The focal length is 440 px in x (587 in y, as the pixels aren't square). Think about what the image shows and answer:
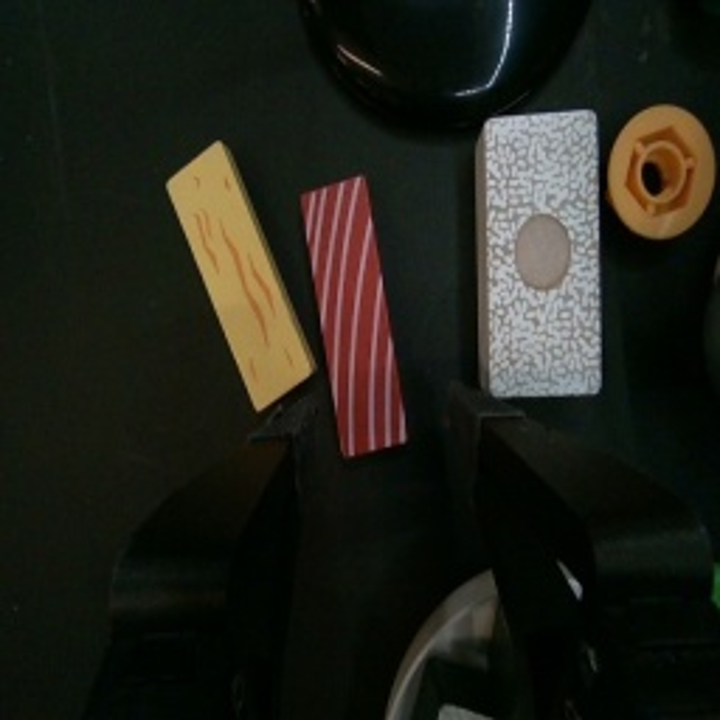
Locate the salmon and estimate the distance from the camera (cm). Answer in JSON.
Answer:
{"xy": [352, 313], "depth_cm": 14.9}

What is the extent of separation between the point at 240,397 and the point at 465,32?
12.4 centimetres

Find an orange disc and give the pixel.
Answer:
[667, 167]

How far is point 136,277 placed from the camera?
16.7 centimetres

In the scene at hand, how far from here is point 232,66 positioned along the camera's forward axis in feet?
0.531

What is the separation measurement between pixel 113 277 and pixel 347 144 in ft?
0.315

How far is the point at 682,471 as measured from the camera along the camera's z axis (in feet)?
0.493

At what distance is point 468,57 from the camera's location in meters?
0.148

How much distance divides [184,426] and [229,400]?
0.019 meters

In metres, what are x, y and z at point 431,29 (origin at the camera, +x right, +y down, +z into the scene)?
(0.025, -0.084, 0.149)

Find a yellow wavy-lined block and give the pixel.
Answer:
(243, 268)

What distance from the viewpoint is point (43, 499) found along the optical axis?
171 millimetres

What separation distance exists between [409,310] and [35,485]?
0.154 m

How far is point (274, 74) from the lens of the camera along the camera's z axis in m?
0.161

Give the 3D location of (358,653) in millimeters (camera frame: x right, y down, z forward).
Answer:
(0, 80, 160)

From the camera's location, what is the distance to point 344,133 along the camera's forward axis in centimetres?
15.9

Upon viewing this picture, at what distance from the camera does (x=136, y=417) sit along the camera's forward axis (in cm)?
16.7

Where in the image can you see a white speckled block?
(541,251)
